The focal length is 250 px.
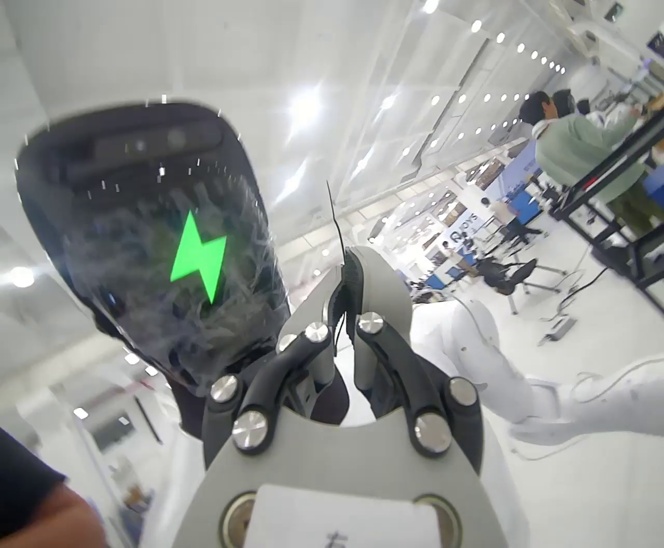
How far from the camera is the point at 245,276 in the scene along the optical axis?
183 mm

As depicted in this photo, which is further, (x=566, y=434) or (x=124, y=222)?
(x=566, y=434)

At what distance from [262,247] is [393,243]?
6.199 m

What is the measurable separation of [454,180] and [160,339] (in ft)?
22.557

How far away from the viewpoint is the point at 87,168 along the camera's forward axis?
13.1 centimetres

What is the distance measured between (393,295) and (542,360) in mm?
2921

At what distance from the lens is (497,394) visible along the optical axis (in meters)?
0.378

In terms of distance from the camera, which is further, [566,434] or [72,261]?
[566,434]

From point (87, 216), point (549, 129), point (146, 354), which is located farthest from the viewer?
point (549, 129)

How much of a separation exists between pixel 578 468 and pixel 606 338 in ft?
4.055

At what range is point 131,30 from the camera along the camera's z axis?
196.1 centimetres

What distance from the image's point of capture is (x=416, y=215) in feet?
20.006

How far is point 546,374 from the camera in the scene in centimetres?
199.2

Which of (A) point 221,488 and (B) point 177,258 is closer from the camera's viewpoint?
(A) point 221,488

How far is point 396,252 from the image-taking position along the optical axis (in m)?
6.217

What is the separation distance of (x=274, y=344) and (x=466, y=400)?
171 millimetres

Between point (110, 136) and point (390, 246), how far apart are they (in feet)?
20.552

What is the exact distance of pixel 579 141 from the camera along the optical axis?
1.390 m

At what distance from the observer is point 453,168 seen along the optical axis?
618.3cm

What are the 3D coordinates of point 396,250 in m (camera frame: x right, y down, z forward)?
(1.469, -0.234, 6.230)

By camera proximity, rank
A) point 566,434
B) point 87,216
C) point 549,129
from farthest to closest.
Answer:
point 549,129 → point 566,434 → point 87,216

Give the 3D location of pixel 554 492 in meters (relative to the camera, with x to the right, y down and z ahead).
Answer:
(1.063, 1.158, 1.084)

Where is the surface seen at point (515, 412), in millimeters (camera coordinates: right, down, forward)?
(307, 267, 411)
